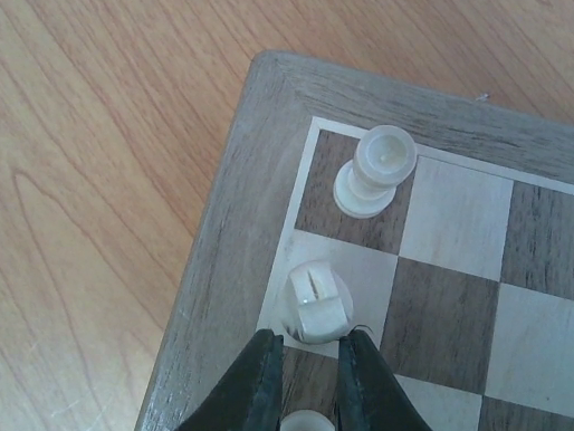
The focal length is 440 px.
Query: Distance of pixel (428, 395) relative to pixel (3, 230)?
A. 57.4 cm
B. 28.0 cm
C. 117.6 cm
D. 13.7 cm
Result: D. 13.7 cm
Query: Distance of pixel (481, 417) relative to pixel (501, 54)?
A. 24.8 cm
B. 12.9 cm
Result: B. 12.9 cm
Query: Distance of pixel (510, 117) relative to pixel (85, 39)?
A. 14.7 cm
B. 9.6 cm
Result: A. 14.7 cm
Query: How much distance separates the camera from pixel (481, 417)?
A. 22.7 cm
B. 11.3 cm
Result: B. 11.3 cm
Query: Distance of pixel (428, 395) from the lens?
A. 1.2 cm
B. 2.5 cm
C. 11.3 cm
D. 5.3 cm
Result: C. 11.3 cm
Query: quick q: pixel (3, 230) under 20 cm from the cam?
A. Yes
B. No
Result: A. Yes
